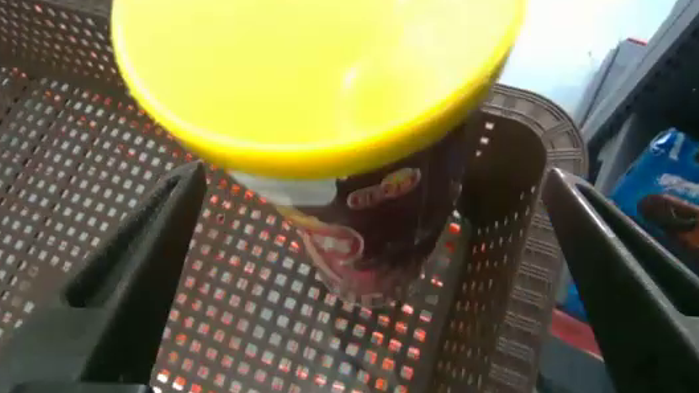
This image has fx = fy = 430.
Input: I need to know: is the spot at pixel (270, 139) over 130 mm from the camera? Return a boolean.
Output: False
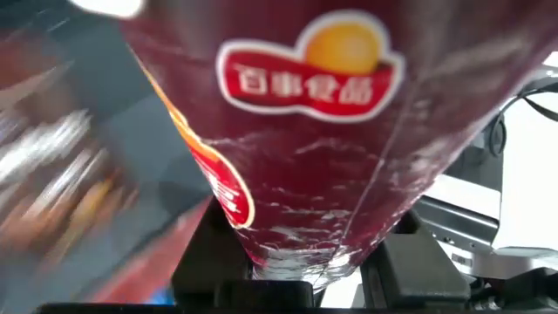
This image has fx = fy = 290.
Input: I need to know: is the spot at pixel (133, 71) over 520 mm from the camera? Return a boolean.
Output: False
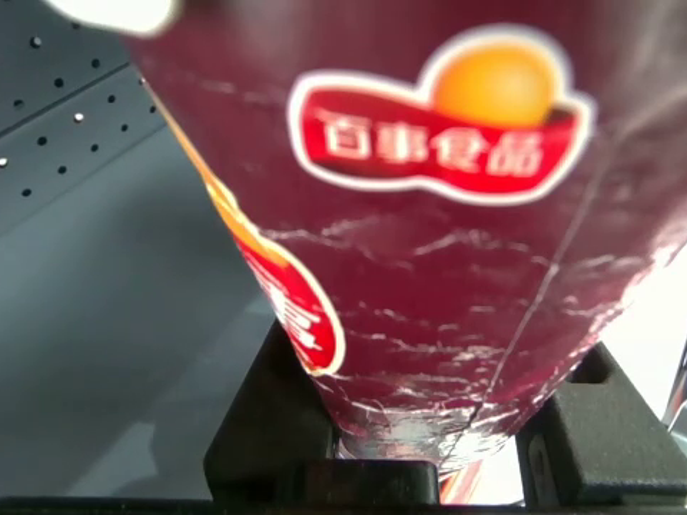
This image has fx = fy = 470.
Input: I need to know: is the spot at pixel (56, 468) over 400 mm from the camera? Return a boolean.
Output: False
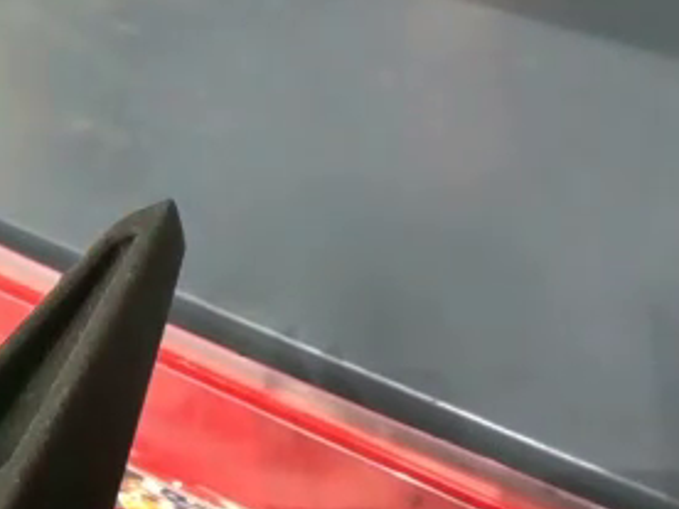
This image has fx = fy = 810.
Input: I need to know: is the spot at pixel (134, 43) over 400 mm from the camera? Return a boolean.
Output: False
